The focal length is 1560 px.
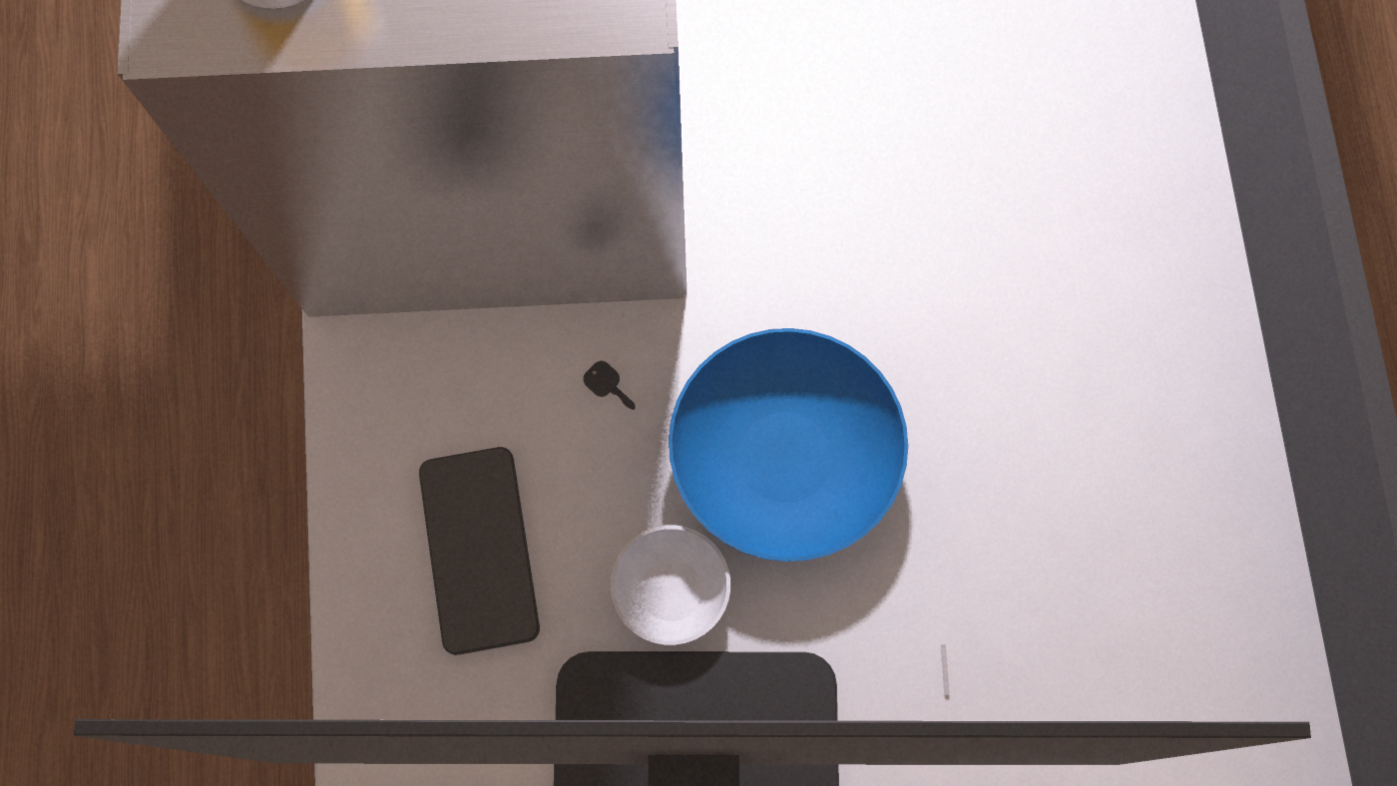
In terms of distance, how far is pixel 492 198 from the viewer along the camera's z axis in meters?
1.087

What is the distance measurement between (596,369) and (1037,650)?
42.2cm

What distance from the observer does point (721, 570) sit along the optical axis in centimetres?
122.4

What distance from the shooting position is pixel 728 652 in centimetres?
122.6

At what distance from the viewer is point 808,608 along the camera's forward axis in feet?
4.080

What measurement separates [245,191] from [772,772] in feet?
1.906

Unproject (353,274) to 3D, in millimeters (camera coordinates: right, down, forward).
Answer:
(-270, -92, 1219)

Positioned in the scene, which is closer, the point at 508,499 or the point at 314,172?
the point at 314,172

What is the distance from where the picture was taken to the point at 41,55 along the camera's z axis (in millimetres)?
2051

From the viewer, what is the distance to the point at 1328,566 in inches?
47.71

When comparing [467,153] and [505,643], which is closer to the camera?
[467,153]

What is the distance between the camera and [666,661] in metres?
1.223

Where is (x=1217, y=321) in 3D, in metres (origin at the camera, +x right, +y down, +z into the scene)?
(0.435, -0.060, 1.306)

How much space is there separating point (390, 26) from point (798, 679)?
59.8 cm

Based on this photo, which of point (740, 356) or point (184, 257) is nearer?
point (740, 356)

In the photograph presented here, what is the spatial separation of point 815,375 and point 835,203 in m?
0.160

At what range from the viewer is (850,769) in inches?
47.65
